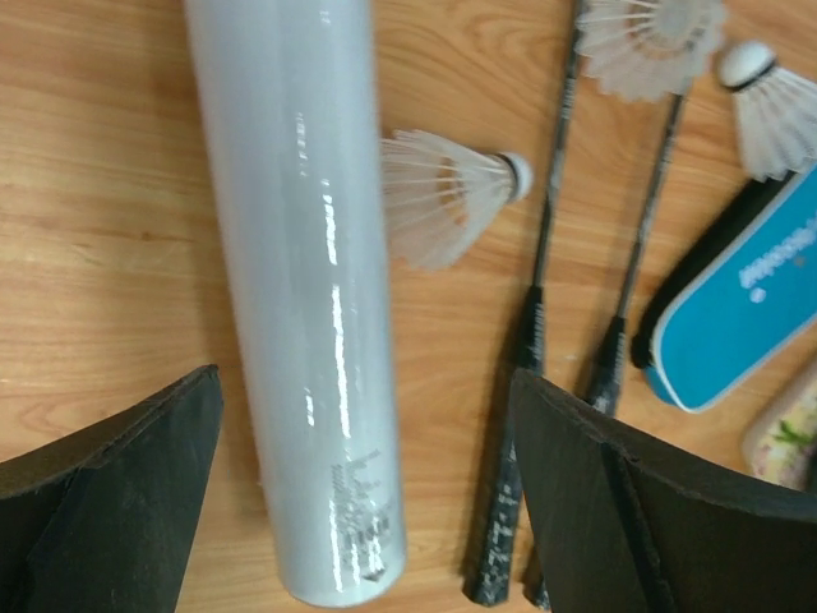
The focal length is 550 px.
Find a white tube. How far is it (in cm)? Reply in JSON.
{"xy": [282, 50], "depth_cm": 18.0}
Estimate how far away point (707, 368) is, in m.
0.38
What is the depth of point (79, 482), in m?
0.08
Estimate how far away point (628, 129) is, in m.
0.32
